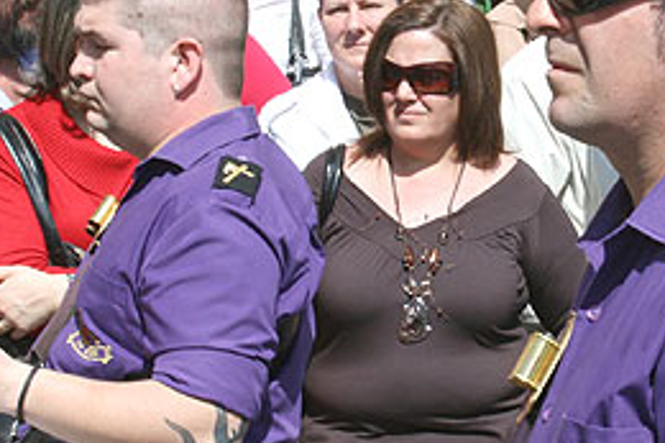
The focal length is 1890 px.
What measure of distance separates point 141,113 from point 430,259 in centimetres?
136

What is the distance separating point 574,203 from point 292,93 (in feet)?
3.27

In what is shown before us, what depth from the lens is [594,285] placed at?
2.39m

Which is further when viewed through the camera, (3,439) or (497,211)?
(497,211)

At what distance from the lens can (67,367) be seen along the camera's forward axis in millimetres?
3633

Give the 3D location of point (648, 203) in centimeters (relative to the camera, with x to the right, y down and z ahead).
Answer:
(38, -2, 229)

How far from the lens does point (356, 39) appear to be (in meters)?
5.85

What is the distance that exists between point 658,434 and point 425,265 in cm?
277

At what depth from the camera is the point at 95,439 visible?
3.44 meters

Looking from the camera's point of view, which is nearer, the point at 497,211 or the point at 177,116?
the point at 177,116

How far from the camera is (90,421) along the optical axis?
3430 millimetres

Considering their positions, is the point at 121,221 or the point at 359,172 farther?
the point at 359,172

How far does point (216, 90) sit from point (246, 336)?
58 centimetres

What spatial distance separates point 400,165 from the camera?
516cm

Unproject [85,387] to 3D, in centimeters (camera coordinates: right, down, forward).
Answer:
(-44, 30, 347)

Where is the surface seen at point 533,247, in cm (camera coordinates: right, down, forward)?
(53, 7, 498)

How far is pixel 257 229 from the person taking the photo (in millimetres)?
3564

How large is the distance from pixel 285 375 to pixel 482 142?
1.52m

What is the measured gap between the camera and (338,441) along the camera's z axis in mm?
4839

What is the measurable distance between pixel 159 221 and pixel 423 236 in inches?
58.6

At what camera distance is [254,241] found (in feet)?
11.6
